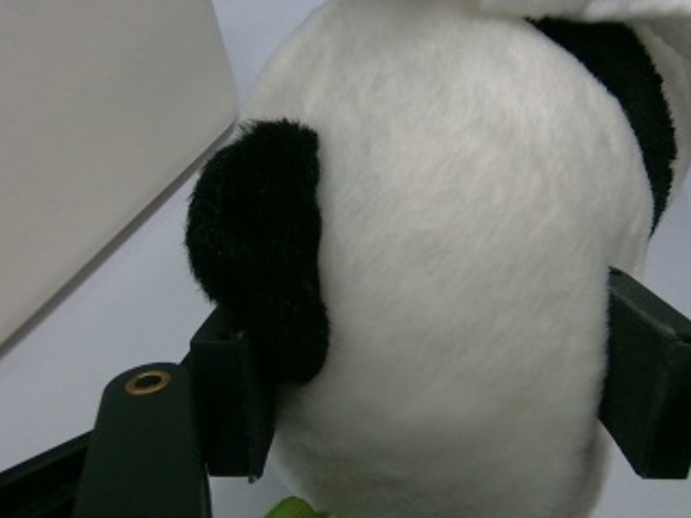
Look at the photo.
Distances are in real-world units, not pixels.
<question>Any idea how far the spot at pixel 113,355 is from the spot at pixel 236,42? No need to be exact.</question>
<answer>About 30cm.</answer>
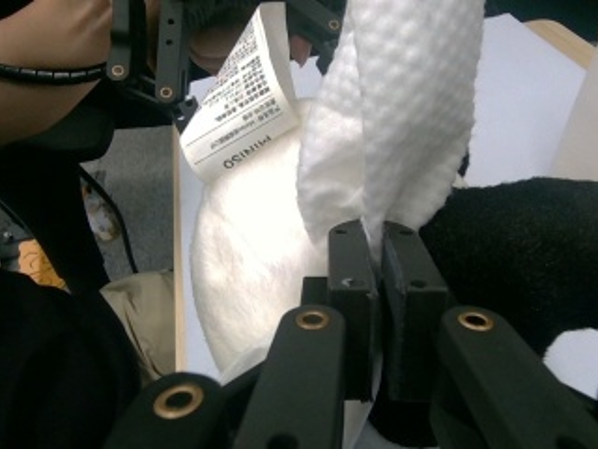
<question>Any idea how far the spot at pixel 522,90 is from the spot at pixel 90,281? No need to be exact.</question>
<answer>About 65cm.</answer>
